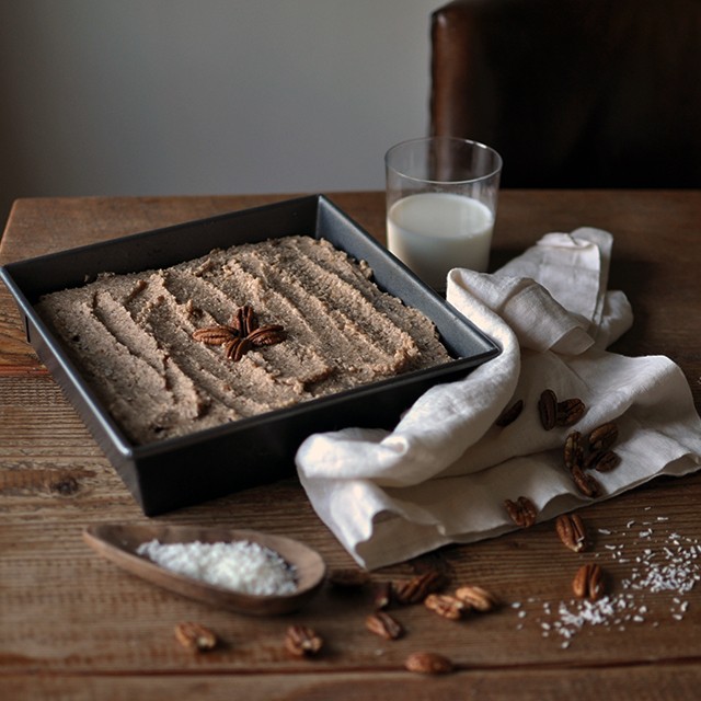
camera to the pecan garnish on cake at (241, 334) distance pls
About 110.4 centimeters.
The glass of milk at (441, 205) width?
About 8.6 centimeters.
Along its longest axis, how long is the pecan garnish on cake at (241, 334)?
About 6.2 centimeters.
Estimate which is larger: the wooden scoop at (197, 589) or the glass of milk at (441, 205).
The wooden scoop.
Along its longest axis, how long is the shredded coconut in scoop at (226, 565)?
About 9.4 centimeters.
